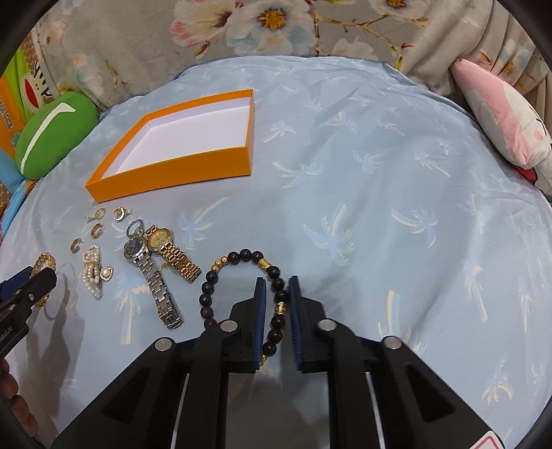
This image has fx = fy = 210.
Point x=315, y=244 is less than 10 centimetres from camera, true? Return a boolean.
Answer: false
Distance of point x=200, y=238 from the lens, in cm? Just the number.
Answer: 15.6
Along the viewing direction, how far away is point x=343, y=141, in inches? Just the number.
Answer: 8.9
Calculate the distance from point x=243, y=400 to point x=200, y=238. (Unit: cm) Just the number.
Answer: 11.6
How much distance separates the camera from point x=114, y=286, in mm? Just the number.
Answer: 132
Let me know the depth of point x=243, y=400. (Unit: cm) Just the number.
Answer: 8.8
